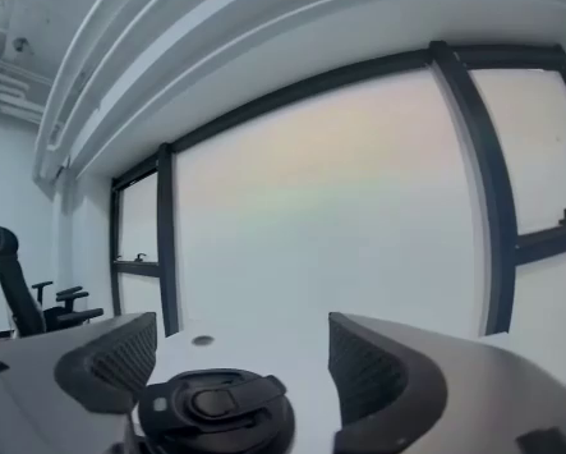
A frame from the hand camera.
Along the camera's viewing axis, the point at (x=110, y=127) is 987 millimetres out.
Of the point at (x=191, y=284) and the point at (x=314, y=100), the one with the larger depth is the point at (x=191, y=284).
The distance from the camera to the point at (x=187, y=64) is 752 millimetres.
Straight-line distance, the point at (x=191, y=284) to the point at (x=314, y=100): 1249 millimetres.
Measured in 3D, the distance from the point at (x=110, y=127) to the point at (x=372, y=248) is 1857 millimetres.
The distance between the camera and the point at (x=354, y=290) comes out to 782 millimetres.
